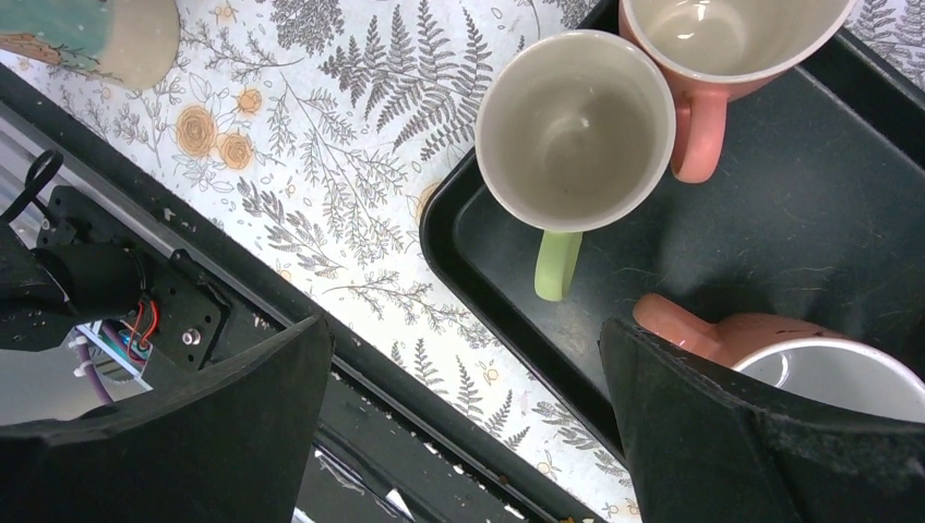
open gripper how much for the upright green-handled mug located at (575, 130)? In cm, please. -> 7.9
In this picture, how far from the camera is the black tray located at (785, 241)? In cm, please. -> 26.6
